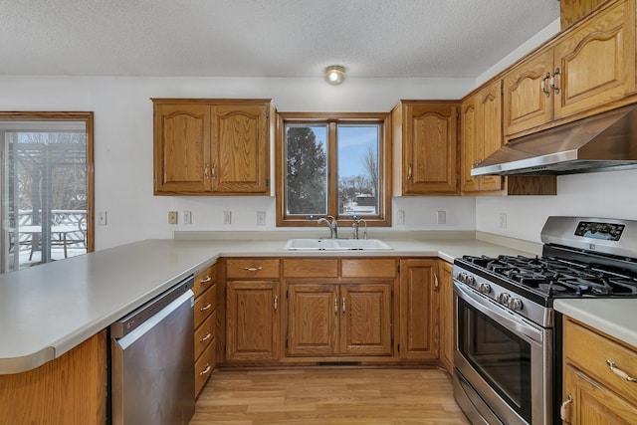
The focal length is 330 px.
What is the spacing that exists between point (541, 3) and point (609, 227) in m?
1.30

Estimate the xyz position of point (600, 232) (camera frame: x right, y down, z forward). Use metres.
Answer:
(1.41, 0.10, 1.67)

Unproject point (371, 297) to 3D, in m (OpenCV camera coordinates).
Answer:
(0.38, 0.60, 2.39)

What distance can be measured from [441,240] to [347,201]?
0.89 metres

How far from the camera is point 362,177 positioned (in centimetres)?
310

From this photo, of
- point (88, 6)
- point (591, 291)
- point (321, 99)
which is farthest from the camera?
point (321, 99)

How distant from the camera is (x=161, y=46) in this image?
2.42 metres

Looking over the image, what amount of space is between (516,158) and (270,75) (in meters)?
2.09

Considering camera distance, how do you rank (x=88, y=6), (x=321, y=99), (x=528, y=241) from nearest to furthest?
1. (x=88, y=6)
2. (x=528, y=241)
3. (x=321, y=99)

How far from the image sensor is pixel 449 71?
287 centimetres

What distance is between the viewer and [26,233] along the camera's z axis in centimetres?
303

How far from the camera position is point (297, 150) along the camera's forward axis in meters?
3.09

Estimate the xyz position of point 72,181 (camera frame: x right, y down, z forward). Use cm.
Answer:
(-224, -28, 304)

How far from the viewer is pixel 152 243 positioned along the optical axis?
108 inches

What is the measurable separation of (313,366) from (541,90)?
224cm

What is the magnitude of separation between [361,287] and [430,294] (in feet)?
1.61

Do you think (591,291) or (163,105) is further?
(163,105)

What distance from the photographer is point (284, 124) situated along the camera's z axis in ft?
10.0

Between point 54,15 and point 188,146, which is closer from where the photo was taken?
point 54,15

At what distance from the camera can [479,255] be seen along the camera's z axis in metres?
2.19

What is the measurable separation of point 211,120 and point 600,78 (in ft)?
7.77

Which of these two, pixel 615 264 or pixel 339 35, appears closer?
pixel 615 264

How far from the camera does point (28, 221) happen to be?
3.02 metres
